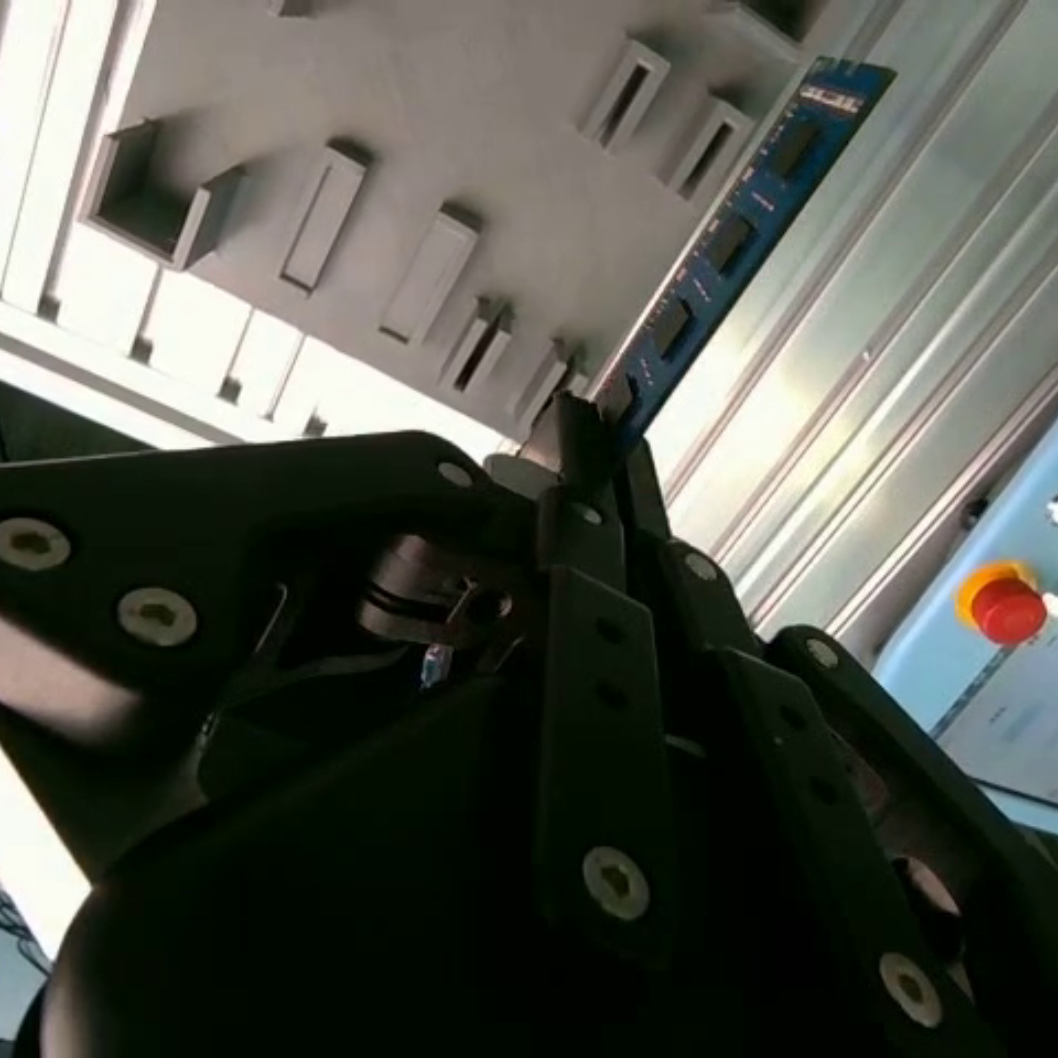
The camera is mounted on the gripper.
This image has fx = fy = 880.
The real-world width of the red stop button is close to 2.8 centimeters.
The distance between the camera and the red stop button comes out to 37.7 centimeters.
